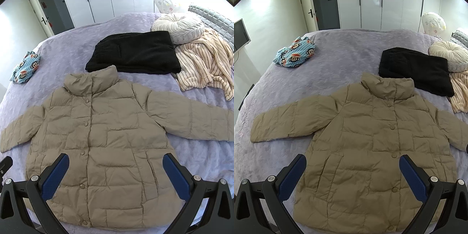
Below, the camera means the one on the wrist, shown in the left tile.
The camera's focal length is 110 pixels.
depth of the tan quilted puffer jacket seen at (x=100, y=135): 34.2 centimeters.
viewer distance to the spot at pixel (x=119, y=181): 26.1 centimeters.
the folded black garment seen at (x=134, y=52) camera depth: 49.0 centimeters.
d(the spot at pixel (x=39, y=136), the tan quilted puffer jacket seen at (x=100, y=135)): 25.6 centimeters.
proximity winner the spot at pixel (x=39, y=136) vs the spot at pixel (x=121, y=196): The spot at pixel (x=121, y=196).
